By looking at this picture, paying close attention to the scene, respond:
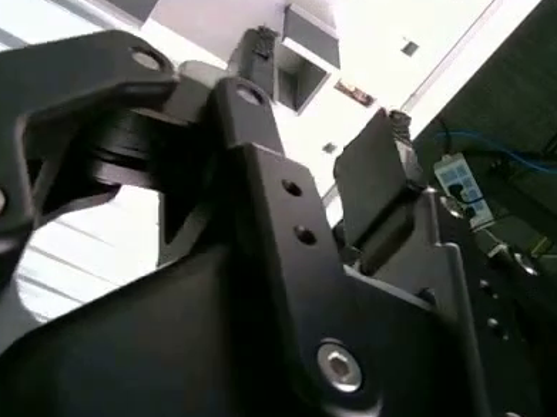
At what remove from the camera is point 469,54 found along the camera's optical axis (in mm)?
325

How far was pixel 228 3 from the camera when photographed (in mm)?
306

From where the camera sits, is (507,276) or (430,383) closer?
(430,383)

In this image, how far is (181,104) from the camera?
0.11m

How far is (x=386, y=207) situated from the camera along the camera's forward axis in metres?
0.14

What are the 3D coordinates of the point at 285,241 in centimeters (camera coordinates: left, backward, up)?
(-0.1, -8.3, -0.5)

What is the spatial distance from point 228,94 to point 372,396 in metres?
0.07

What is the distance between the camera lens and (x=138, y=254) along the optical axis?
1.448ft

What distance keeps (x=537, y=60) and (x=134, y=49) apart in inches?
48.10

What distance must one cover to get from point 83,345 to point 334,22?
0.28 meters

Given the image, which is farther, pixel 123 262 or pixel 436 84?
pixel 123 262

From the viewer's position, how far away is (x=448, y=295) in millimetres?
100

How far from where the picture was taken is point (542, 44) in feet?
3.76

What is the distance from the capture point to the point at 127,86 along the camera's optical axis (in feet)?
0.34

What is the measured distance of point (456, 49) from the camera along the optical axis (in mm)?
324

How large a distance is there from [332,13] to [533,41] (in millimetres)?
986

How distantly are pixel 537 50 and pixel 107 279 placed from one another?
103.1 centimetres

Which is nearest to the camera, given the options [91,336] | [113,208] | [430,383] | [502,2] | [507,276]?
[91,336]

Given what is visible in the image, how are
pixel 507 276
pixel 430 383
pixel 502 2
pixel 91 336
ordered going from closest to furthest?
1. pixel 91 336
2. pixel 430 383
3. pixel 507 276
4. pixel 502 2

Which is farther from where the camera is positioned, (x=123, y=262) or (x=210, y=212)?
(x=123, y=262)

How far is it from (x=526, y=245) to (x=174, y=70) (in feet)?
5.04

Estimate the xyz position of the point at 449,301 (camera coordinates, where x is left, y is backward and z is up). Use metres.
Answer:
(-0.030, -0.099, -0.016)

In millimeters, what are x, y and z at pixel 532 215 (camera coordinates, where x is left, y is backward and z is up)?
(-623, -1391, -18)
